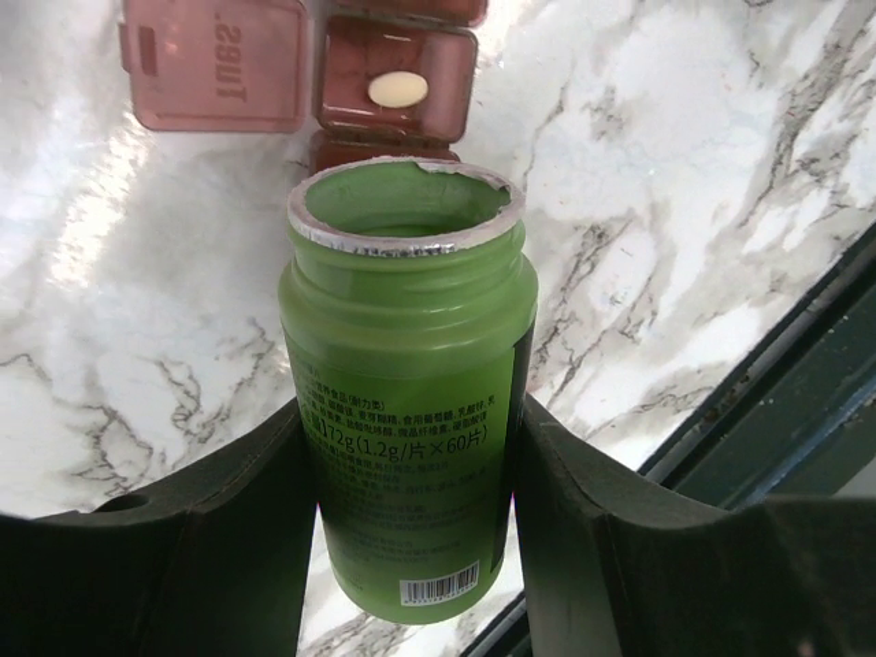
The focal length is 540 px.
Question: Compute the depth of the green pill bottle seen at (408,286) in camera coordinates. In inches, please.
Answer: 3.2 in.

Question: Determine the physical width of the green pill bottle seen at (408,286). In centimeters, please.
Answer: 4.4 cm.

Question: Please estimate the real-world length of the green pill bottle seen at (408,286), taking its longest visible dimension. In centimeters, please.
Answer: 10.6 cm.

